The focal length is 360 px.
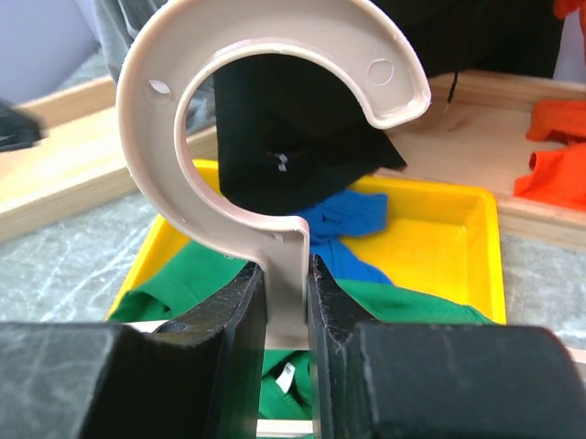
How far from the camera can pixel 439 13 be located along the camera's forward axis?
0.356 metres

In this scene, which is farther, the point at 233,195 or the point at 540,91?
the point at 540,91

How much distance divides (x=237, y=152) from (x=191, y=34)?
0.857 ft

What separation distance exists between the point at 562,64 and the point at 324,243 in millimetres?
423

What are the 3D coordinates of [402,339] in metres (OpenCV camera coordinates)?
(0.009, 0.011, 0.033)

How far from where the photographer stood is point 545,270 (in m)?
0.399

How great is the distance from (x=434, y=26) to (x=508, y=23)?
14.7 centimetres

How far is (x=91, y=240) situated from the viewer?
49.0 centimetres

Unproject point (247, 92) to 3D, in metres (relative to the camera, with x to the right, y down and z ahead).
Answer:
(-0.043, -0.103, 0.296)

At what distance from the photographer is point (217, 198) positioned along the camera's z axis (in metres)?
0.111

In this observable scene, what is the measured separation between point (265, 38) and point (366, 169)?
0.349m

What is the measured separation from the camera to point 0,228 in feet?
1.592

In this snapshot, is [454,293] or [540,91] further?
[540,91]

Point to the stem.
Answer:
[287,293]

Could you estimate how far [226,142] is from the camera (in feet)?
1.115

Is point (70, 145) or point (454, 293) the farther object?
point (70, 145)

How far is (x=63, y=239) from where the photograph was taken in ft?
1.628

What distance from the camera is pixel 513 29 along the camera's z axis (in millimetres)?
472
